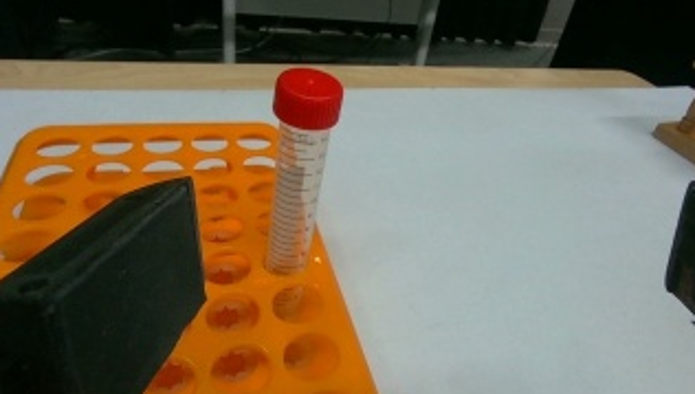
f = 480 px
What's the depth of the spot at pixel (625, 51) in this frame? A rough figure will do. 1.28 m
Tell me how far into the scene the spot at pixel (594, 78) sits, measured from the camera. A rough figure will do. 0.63 m
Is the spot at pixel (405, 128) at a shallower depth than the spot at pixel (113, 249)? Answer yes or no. no
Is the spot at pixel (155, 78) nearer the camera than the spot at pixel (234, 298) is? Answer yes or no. no
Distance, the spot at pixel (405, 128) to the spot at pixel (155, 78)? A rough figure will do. 0.23 m
